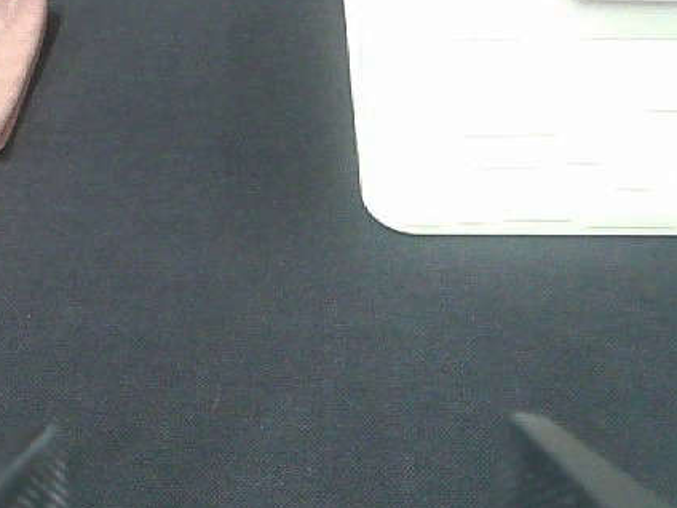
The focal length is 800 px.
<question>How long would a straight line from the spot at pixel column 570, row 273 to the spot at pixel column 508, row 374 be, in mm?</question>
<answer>about 83 millimeters</answer>
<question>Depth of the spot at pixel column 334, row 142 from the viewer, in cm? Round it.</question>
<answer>about 52 centimeters</answer>
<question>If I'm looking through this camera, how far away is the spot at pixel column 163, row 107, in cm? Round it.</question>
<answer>about 53 centimeters</answer>
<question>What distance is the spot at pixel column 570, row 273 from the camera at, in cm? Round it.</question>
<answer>about 47 centimeters</answer>
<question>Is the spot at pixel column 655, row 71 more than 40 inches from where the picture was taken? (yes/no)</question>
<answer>no</answer>
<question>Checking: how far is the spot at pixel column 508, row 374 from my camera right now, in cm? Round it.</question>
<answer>about 42 centimeters</answer>
